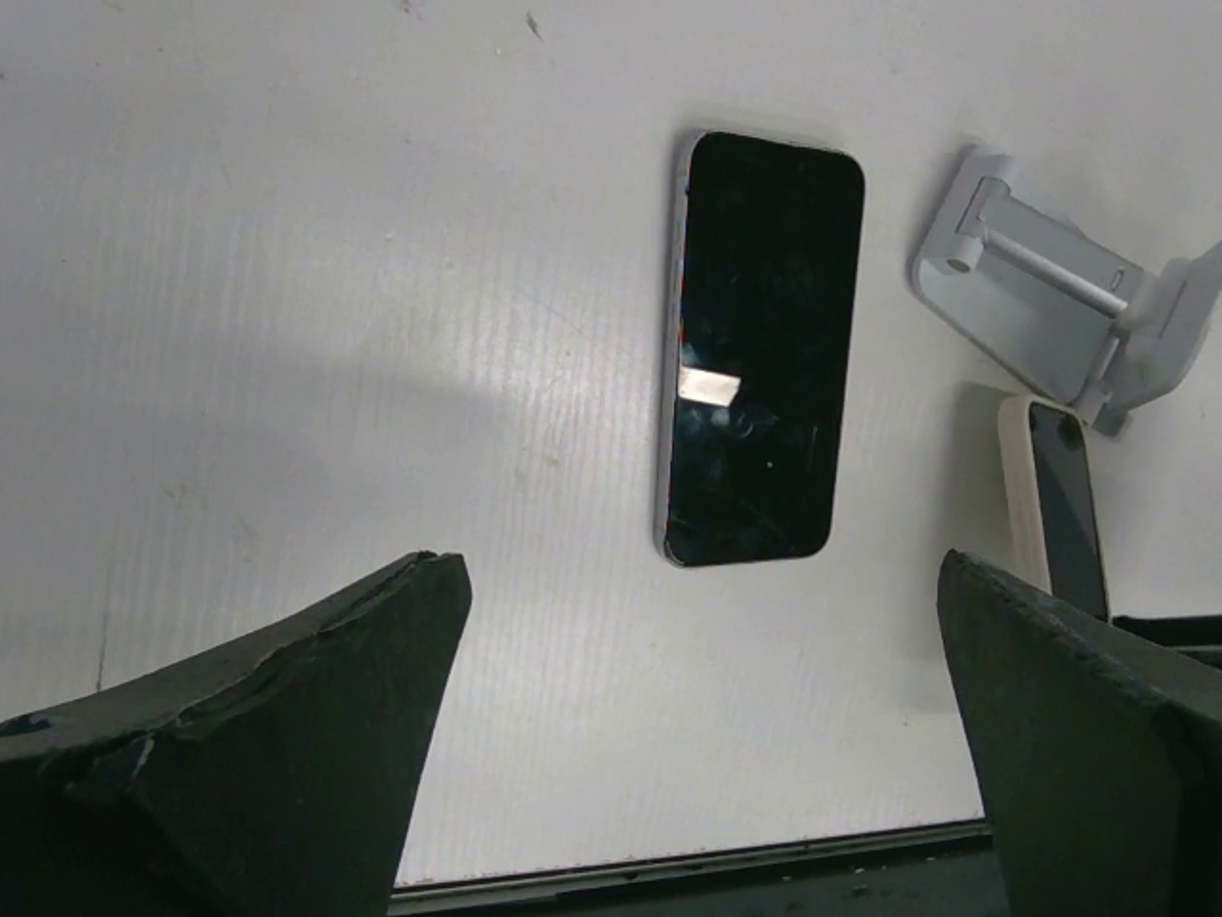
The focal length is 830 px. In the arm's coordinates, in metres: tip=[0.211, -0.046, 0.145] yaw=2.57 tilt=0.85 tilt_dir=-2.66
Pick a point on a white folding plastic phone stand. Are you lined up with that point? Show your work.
White folding plastic phone stand: at (1068, 287)
Spot straight below the gripper: (502, 465)
Offset right in the picture ≈ 0.237 m
Offset up in the picture ≈ 0.060 m
Picture right, in the arm's axes = (cos(yaw), sin(yaw)) = (cos(2.57), sin(2.57)) = (-0.841, 0.541)
Picture up, in the arm's axes = (-sin(yaw), cos(yaw)) = (-0.541, -0.841)
Move = offset right · picture right + offset up · picture up = 0.237 · (-0.841, 0.541) + 0.060 · (-0.541, -0.841) = (-0.232, 0.078) m
Goal = tip + move = (0.211, -0.046) + (-0.232, 0.078) = (-0.021, 0.032) m
Length of the move = √((-0.232)² + 0.078²) = 0.245 m
Lined up (within 0.02 m)? 0.245 ≥ 0.02, so no
